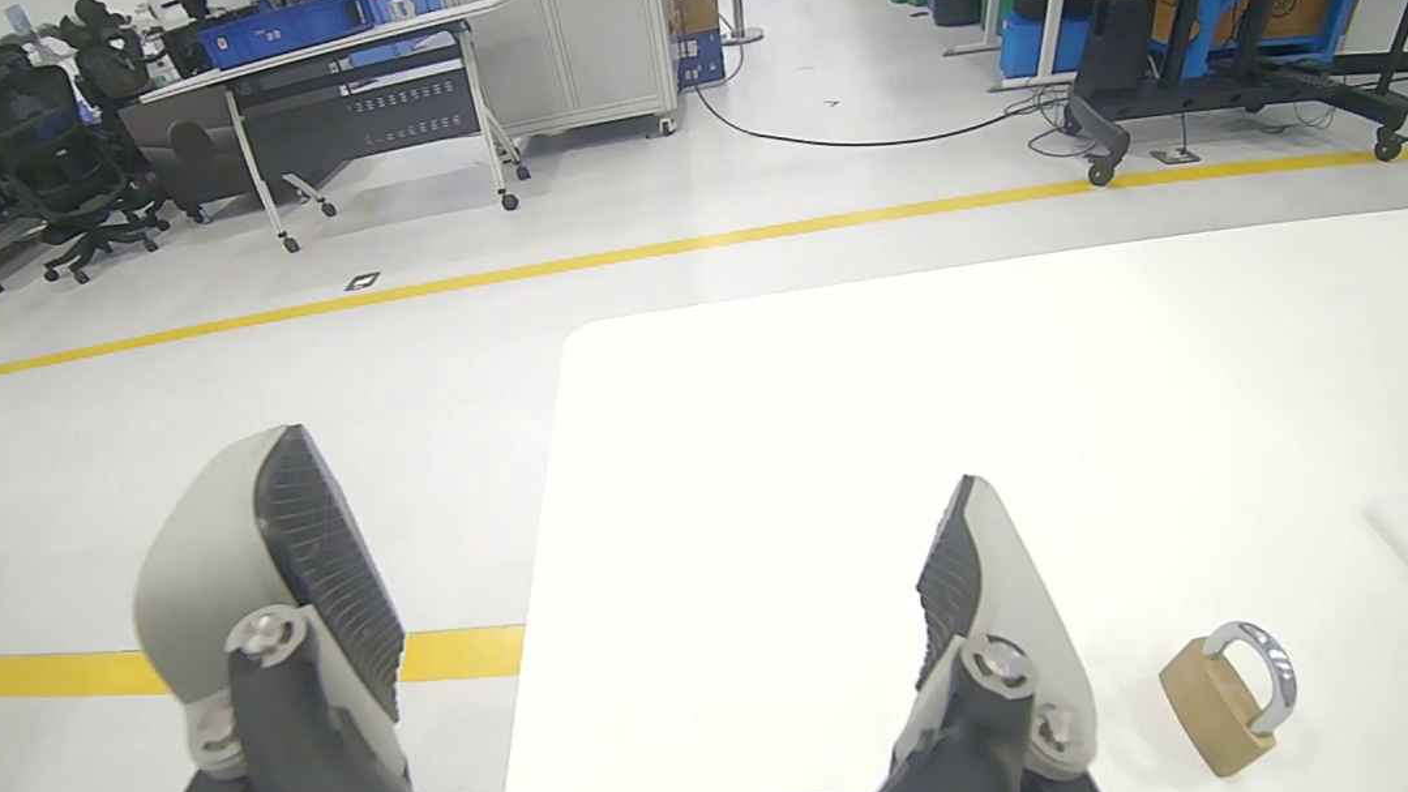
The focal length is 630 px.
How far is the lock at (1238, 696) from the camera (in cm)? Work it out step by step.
True span ≈ 4.4 cm
Opposite edges: (1199, 638), (1272, 748)
Span in pixels = √((1272 - 1199)² + (748 - 638)²) = 132 px
Depth = focal length × true span / span in pixels = 630 × 4.4 / 132 = 21.0 cm
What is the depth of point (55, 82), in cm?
283.5
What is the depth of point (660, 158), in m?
2.878
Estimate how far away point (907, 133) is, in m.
2.631
